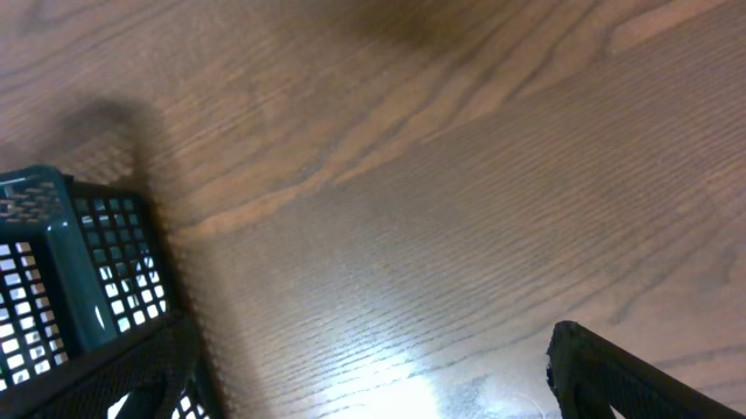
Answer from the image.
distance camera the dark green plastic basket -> 23.5 cm
